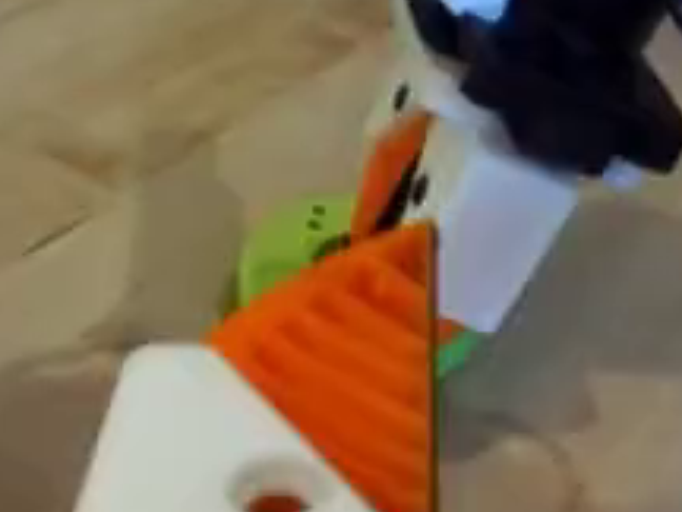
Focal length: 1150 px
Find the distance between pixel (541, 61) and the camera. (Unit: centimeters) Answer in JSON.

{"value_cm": 29.2}

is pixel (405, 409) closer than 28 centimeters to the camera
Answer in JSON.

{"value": true}

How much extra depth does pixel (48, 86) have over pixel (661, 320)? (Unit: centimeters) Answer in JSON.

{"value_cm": 8.3}

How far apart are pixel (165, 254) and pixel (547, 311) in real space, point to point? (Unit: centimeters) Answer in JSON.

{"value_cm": 14.3}

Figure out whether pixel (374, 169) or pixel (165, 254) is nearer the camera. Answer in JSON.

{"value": "pixel (374, 169)"}

